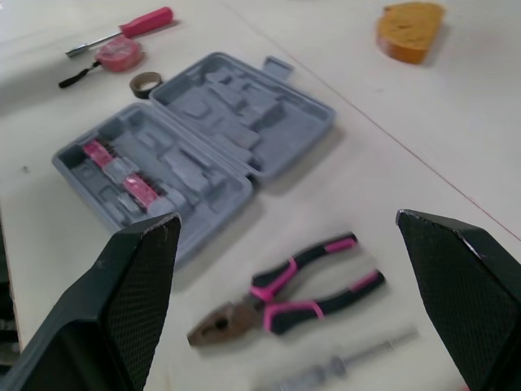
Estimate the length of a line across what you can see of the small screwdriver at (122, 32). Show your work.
Actual span ≈ 17.2 cm
Opposite edges: (66, 55), (172, 13)
Span in the image = √((172 − 66)² + (55 − 13)²) = 114 px
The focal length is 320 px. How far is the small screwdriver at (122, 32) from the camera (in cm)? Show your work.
Distance = focal length × actual span ÷ span in the image = 320 × 17.2 ÷ 114 = 48.3 cm
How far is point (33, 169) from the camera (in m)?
0.345
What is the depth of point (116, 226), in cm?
28.0
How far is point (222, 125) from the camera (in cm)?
35.7
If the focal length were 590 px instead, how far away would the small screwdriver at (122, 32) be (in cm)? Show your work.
Distance = focal length × actual span ÷ span in the image = 590 × 17.2 ÷ 114 = 89.0 cm
